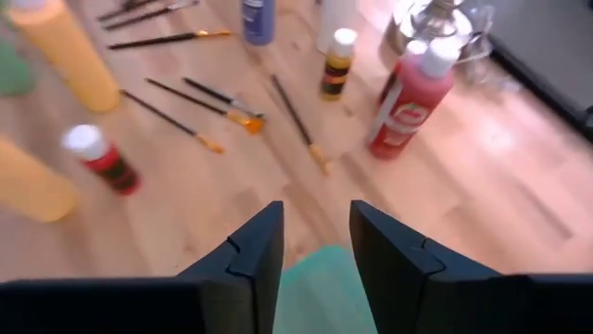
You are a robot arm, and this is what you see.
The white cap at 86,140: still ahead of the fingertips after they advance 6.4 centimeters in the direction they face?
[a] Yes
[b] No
a
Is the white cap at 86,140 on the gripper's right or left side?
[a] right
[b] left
b
